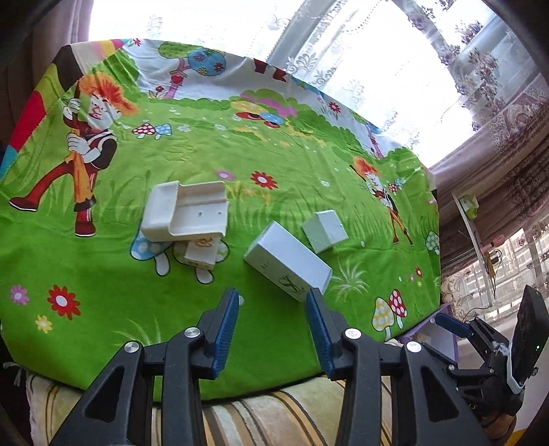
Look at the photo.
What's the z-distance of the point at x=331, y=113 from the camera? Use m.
around 0.522 m
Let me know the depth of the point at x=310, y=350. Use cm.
around 21.1 cm
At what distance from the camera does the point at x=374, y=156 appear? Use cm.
around 55.5 cm
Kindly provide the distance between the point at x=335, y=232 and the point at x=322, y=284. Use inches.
around 3.2 in
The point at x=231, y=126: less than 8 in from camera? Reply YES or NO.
NO
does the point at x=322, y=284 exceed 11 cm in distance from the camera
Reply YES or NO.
YES
